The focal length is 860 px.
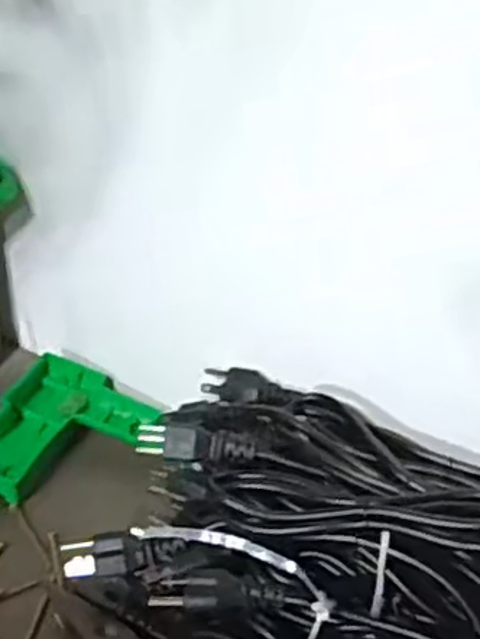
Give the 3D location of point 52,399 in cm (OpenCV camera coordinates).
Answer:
(-13.4, 5.8, 60.7)

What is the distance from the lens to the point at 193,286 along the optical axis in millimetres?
541

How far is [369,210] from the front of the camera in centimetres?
45.9

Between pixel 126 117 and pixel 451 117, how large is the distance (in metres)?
0.185

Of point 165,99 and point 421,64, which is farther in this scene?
point 165,99

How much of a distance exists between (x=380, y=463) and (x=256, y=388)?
0.345ft

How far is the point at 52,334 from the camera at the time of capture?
0.644 meters

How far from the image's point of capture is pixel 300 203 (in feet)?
1.569

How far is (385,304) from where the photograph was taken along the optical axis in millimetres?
474

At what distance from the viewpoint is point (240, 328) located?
533 mm

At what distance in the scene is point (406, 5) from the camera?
16.12 inches

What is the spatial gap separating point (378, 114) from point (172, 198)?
136 millimetres

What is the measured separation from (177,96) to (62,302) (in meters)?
0.197

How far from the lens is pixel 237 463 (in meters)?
0.465

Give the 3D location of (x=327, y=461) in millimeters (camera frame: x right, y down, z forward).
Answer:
(47, 77, 455)

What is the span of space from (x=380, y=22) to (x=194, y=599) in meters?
0.290

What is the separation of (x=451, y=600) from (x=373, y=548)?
0.046 meters

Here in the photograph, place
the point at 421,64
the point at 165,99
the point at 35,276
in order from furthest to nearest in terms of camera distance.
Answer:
1. the point at 35,276
2. the point at 165,99
3. the point at 421,64

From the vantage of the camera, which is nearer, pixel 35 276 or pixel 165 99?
pixel 165 99

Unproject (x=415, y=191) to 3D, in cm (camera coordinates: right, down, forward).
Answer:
(8.8, -6.3, 44.2)

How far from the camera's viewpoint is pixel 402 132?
0.434 meters

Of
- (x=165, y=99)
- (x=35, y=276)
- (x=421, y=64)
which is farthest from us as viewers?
(x=35, y=276)
